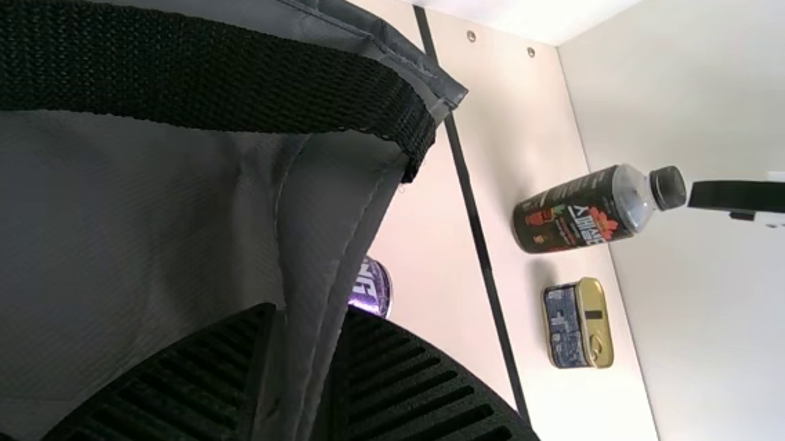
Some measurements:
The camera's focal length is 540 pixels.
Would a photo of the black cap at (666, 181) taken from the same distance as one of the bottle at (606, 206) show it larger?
no
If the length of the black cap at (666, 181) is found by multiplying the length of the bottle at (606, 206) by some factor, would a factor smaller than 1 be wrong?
no
